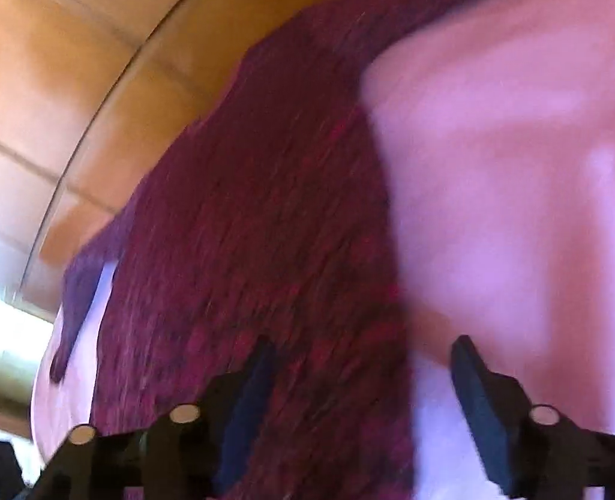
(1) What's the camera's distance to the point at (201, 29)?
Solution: Approximately 43.8 cm.
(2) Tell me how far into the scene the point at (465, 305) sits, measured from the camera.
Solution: Looks like 12.4 cm.
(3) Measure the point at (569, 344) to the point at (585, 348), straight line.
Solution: ~0.6 cm
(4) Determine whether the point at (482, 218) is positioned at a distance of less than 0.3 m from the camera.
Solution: Yes
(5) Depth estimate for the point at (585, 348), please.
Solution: It's about 8.8 cm away.
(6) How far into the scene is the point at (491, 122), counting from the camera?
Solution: Estimated at 14.8 cm.
